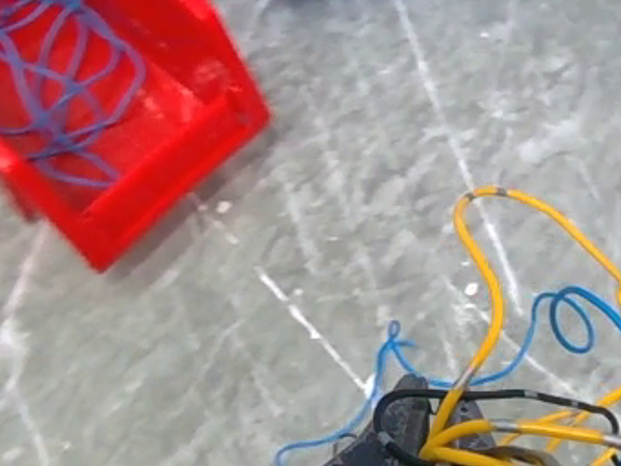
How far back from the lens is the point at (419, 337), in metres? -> 0.427 metres
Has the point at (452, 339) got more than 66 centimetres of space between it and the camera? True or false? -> false
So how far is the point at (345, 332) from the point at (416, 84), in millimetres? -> 162 millimetres
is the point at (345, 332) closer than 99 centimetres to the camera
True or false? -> true
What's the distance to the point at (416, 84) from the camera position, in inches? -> 19.1 inches
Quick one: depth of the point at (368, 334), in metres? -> 0.425 metres
